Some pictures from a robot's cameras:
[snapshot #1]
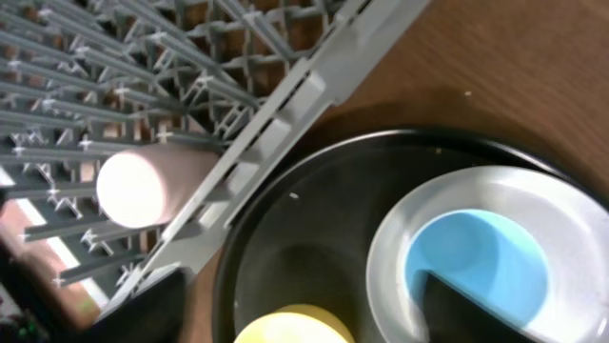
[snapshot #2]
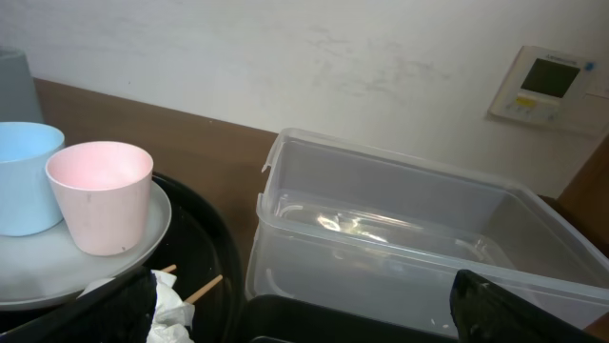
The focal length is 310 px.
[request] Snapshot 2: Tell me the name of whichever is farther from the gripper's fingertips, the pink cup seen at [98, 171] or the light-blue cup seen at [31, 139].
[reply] the light-blue cup
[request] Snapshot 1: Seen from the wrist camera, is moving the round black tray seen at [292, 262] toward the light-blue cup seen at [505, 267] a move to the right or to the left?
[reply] right
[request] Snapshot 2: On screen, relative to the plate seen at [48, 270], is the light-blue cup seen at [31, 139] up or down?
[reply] up
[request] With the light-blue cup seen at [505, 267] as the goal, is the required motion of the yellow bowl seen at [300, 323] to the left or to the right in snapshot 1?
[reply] right
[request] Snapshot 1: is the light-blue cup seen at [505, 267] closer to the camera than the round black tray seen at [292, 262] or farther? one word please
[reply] closer
